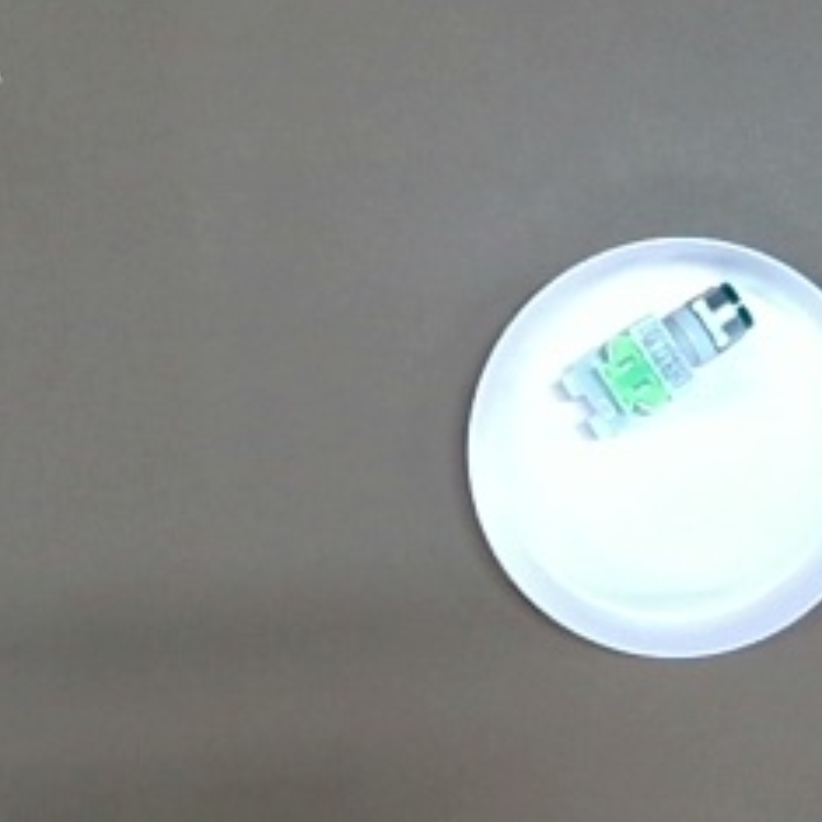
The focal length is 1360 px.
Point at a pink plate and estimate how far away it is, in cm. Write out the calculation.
Pixel: (743, 561)
Edges: (678, 239), (678, 659)
Size in the image = 659 - 239 = 420 px
Real size: about 18.4 cm
Depth = focal length * real size / size in the image = 1360 * 18.4 / 420 = 59.6 cm
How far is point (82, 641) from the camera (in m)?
0.626
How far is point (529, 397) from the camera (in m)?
0.603
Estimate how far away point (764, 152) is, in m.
0.593
